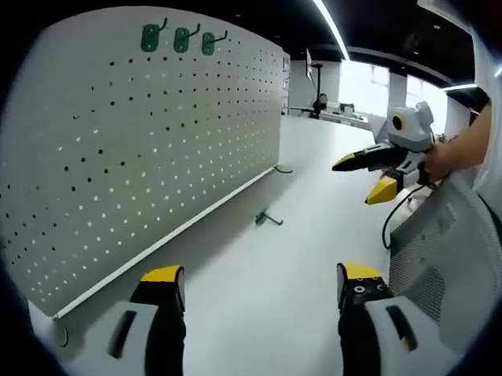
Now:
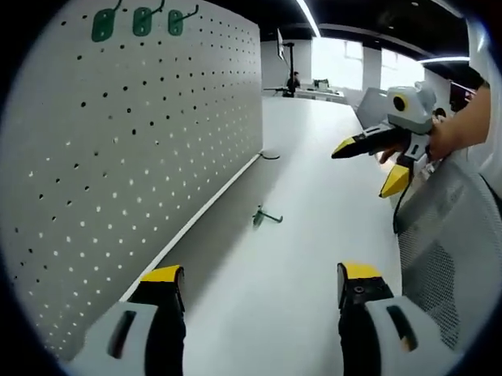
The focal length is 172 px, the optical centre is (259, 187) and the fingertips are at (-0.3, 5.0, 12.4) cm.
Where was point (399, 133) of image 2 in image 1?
[399, 152]
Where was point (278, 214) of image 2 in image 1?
[279, 218]
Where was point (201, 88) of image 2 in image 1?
[226, 102]
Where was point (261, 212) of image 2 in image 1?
[264, 214]
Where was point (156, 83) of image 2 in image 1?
[188, 93]
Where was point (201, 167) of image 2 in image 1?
[210, 172]
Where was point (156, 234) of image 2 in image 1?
[159, 223]
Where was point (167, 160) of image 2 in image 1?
[177, 162]
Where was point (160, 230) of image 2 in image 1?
[163, 220]
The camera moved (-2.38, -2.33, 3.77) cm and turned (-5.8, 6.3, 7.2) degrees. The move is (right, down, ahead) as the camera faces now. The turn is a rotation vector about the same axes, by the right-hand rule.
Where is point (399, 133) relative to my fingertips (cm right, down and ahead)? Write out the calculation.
Same point in image 1: (399, 152)
Lens distortion: too large to triangulate
Depth: about 19.3 cm
Right of the camera: about 22.0 cm
Down from the camera: about -8.5 cm
From the fingertips = (right, down, depth) - fingertips = (22.0, -8.5, 19.3) - (-0.3, 5.0, 12.4) = (22.3, -13.5, 6.9) cm
Between the fingers? no
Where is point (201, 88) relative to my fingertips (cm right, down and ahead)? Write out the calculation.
Same point in image 1: (226, 102)
Lens distortion: too large to triangulate
Depth: about 22.0 cm
Right of the camera: about -8.8 cm
Down from the camera: about -15.0 cm
From the fingertips = (right, down, depth) - fingertips = (-8.8, -15.0, 22.0) - (-0.3, 5.0, 12.4) = (-8.5, -20.0, 9.6) cm
Between the fingers? no
